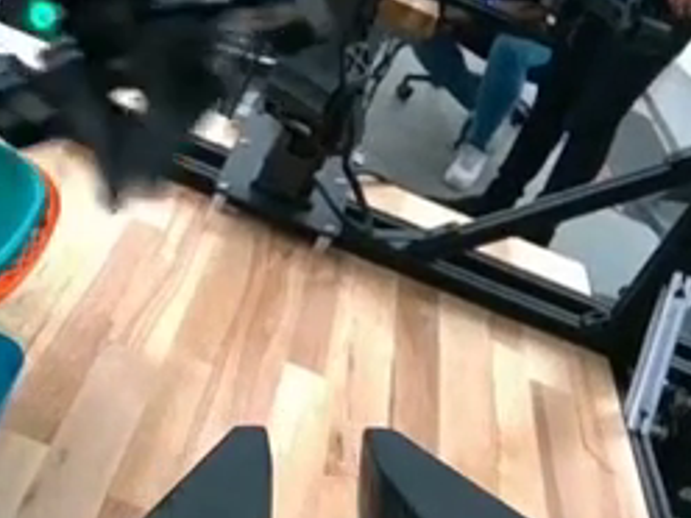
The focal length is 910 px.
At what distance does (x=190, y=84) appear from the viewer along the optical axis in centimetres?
45.7

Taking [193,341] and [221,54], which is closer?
[221,54]

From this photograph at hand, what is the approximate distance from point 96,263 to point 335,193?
10.73 inches

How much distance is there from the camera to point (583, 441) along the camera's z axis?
79.8cm

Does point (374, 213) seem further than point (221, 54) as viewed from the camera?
Yes

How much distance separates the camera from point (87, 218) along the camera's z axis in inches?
30.08

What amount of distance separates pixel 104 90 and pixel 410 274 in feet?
1.631

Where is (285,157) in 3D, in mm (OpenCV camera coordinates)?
(-60, -96, 869)

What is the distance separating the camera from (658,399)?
0.934m

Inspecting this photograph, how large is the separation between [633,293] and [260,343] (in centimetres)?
39.1

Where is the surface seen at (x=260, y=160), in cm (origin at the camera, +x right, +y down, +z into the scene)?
(-8.8, -9.8, 91.0)

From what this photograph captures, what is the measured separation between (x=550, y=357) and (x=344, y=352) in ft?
0.794

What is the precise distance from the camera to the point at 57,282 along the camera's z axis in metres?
0.674

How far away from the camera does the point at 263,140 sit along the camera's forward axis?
0.936 m

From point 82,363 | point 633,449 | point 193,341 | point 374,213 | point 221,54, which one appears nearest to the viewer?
point 221,54

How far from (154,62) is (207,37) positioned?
2.9 centimetres

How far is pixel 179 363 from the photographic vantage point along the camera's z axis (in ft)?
2.156

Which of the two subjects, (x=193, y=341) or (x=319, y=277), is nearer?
(x=193, y=341)

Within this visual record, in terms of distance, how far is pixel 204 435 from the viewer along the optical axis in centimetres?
60.8

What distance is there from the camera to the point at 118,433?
0.576 metres

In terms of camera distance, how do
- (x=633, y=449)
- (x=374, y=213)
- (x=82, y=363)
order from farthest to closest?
(x=374, y=213)
(x=633, y=449)
(x=82, y=363)

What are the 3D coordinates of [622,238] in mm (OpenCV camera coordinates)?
(861, -61, 2968)
